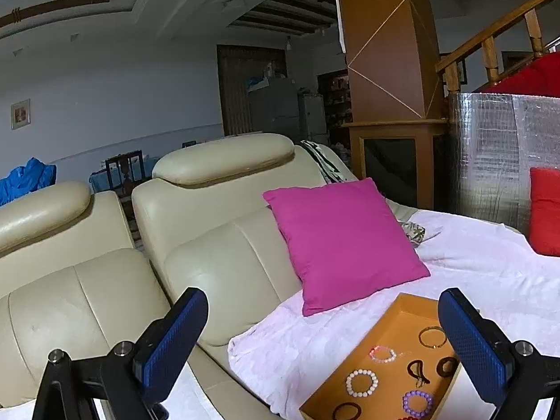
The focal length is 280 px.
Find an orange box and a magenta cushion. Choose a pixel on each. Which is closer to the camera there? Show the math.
Orange box: pixel (409, 315), depth ≈ 60.2 cm
Magenta cushion: pixel (349, 250), depth ≈ 71.9 cm
Comparison: 60.2 < 71.9
Answer: orange box
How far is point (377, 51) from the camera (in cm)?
107.8
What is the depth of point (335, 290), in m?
0.68
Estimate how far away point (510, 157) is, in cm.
101.6
